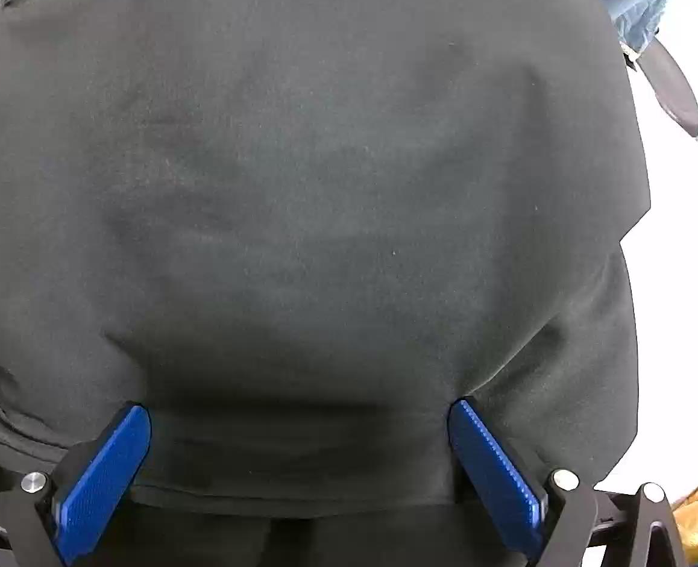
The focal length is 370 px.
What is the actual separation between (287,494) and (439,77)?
0.143 meters

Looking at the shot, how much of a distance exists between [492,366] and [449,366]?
1.6 cm

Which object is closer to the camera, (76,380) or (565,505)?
(565,505)

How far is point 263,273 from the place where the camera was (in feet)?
0.335

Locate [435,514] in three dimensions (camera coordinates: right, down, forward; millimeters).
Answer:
(35, 85, 117)

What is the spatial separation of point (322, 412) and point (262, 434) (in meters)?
0.021

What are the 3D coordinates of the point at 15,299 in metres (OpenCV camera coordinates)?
(-0.116, 0.004, 0.092)

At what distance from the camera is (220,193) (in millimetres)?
97

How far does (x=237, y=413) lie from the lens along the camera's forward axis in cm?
10.7

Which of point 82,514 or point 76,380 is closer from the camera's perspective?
point 82,514

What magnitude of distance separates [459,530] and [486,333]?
0.244 ft

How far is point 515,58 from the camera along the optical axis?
9.9 centimetres

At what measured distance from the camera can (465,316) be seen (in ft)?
0.365

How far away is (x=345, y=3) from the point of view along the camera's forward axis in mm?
91

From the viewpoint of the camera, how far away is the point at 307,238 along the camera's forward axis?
102 millimetres

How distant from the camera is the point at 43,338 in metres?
0.096
